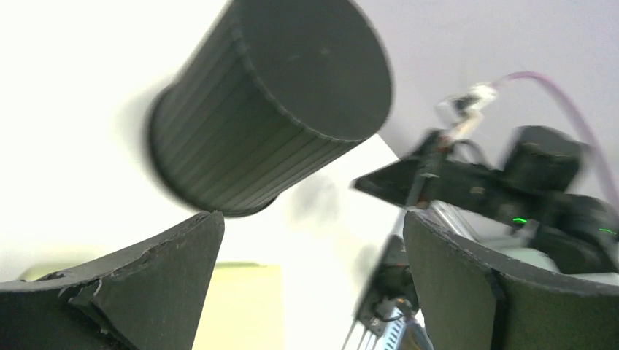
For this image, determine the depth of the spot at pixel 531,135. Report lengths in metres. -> Approximately 0.327 m.
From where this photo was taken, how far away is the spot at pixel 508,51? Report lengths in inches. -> Approximately 21.4 in.
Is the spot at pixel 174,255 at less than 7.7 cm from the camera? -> No.
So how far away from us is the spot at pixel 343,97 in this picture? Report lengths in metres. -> Approximately 0.308 m.
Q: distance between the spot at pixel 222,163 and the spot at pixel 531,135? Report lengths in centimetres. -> Approximately 33.2 cm.
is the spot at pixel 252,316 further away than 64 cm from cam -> No.
